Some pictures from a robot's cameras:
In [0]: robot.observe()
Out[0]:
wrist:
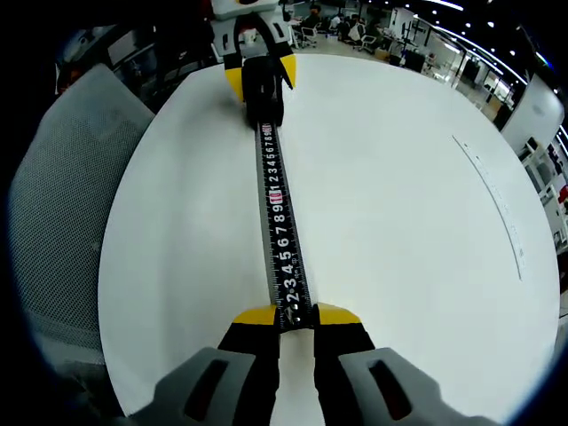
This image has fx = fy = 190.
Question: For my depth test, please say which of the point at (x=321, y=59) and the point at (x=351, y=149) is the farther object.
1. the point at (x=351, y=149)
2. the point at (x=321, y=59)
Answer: 2

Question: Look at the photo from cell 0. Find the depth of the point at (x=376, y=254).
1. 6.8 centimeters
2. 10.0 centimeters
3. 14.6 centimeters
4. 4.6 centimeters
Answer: 3

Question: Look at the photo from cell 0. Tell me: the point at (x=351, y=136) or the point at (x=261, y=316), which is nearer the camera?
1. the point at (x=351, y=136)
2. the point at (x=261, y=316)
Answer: 2

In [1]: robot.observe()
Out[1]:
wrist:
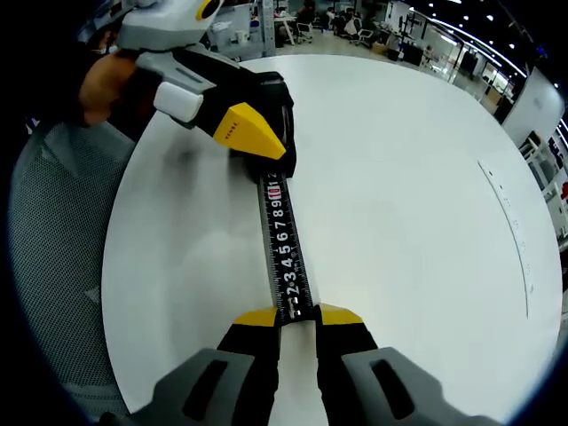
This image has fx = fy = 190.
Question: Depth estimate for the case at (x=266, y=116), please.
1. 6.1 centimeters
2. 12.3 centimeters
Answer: 2

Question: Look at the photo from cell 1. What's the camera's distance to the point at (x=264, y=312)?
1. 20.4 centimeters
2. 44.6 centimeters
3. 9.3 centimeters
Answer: 3

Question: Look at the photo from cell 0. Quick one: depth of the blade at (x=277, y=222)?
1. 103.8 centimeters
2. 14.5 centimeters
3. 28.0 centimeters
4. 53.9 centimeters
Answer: 2

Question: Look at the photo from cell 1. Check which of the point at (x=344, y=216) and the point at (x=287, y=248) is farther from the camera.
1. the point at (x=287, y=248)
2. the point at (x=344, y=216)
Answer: 2

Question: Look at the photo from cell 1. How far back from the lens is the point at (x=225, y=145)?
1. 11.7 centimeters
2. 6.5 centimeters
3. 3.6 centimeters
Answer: 1

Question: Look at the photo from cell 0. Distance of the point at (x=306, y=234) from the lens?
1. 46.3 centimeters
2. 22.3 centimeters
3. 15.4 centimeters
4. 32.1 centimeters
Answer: 3

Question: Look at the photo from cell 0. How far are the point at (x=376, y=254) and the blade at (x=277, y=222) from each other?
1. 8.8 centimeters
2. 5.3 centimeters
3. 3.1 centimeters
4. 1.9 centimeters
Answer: 1

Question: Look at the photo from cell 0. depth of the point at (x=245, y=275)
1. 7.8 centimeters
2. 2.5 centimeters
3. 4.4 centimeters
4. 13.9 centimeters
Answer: 4

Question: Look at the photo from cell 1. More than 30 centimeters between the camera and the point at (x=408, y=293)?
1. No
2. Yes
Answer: 1

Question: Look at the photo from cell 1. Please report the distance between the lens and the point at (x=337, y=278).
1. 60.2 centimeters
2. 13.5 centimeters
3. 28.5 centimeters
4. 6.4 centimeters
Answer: 2

